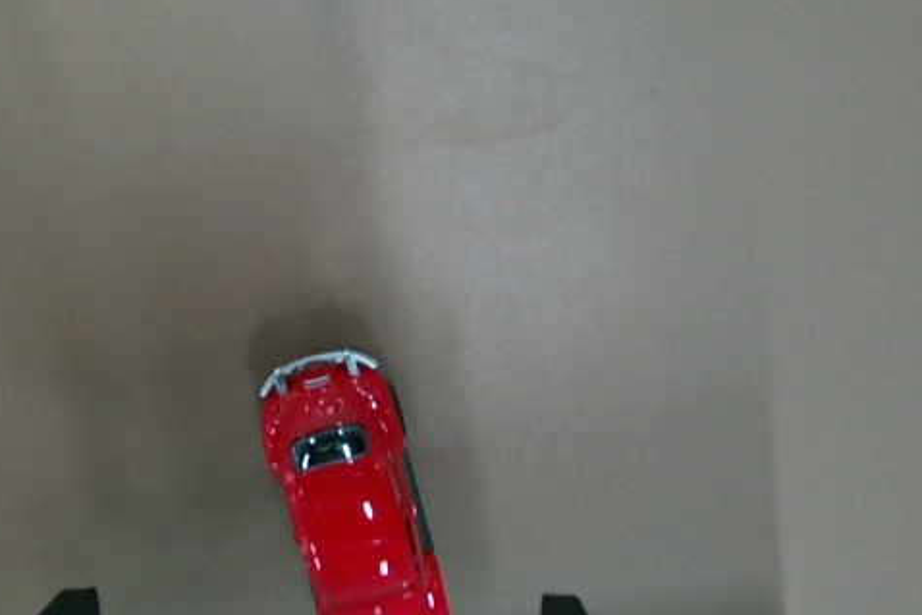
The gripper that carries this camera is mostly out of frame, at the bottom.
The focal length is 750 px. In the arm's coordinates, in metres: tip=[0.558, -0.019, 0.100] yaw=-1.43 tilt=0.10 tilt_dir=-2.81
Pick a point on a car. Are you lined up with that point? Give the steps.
Car: pixel (330, 415)
Where the gripper would land: (335, 488)
Offset right in the picture ≈ -0.001 m
Offset up in the picture ≈ 0.020 m
Picture right, in the arm's axes = (cos(yaw), sin(yaw)) = (cos(-1.43), sin(-1.43)) = (0.140, -0.990)
Picture up, in the arm's axes = (-sin(yaw), cos(yaw)) = (0.990, 0.140)
Move = offset right * picture right + offset up * picture up = -0.001 * (0.140, -0.990) + 0.020 * (0.990, 0.140) = (0.020, 0.004) m
Goal = tip + move = (0.558, -0.019) + (0.020, 0.004) = (0.578, -0.015) m
Distance to move = sqrt(0.020^2 + 0.004^2) = 0.02040 m
Lined up (within 0.02 m)? 0.02040 >= 0.02, so no
